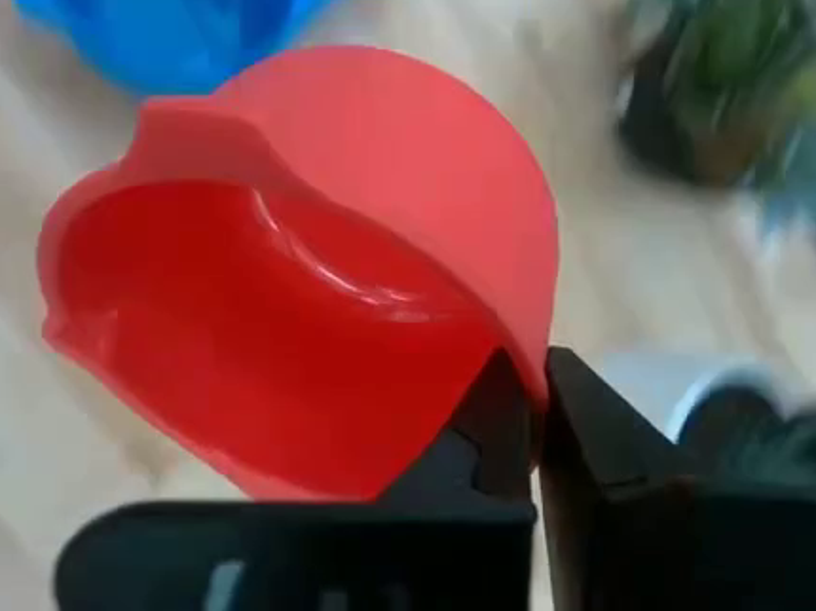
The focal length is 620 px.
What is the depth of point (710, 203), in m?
0.374
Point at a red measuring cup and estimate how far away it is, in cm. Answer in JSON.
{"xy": [300, 260], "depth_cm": 14.5}
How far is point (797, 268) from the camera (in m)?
0.413
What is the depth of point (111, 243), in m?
0.113
